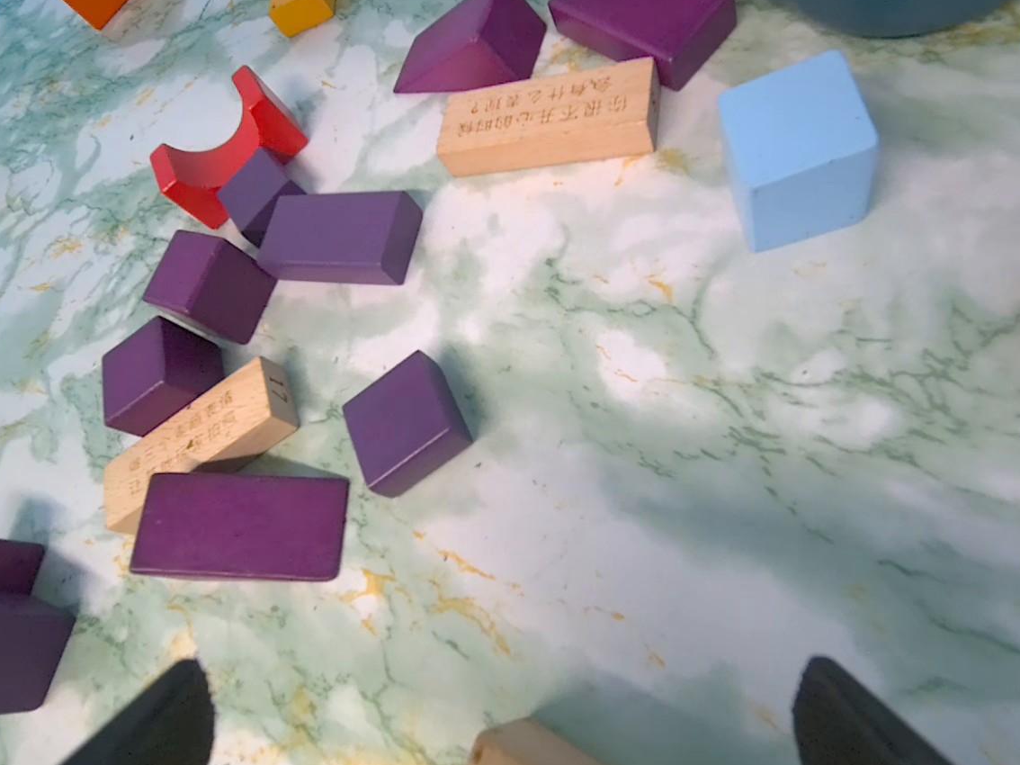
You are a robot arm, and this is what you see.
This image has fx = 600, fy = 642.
Estimate how far from the lens the purple cube seen at (407, 426) is.
(1) 92 millimetres
(2) 177 millimetres
-> (2) 177 millimetres
What width must the gripper clear to close on the purple cube seen at (407, 426)?
(1) 53 millimetres
(2) 83 millimetres
(3) 131 millimetres
(4) 34 millimetres
-> (4) 34 millimetres
